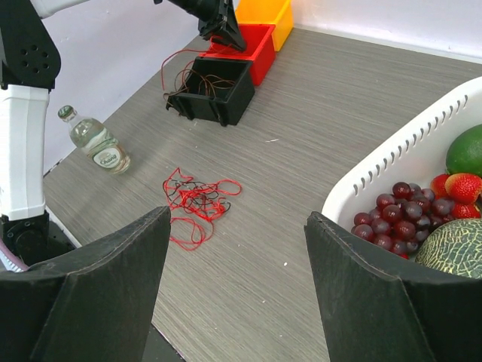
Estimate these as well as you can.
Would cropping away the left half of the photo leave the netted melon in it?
yes

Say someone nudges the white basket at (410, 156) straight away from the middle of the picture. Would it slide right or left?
right

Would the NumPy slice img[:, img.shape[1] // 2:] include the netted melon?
yes

